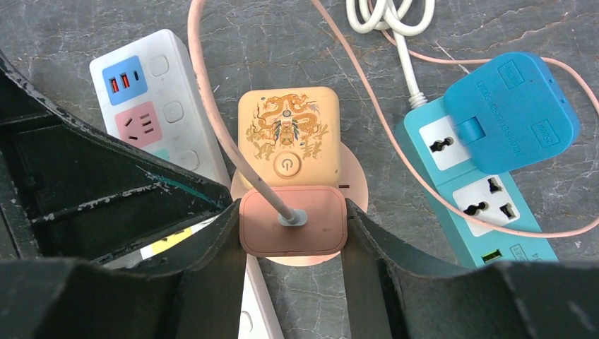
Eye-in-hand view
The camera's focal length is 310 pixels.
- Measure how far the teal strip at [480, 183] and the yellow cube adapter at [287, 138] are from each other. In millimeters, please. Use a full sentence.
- As the crow flies, the teal strip at [480, 183] to the yellow cube adapter at [287, 138] is 138 millimeters.
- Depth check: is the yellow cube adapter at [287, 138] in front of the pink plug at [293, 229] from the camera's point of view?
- No.
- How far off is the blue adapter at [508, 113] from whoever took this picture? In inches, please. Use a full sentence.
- The blue adapter at [508, 113] is at a depth of 6.9 inches.
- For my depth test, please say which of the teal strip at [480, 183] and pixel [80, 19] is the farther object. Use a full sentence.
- Depth comparison of the teal strip at [480, 183] and pixel [80, 19]: the farther is pixel [80, 19].
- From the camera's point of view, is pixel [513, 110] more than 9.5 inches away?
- No.
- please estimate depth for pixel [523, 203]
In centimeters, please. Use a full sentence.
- Pixel [523, 203] sits 20.1 centimeters from the camera.
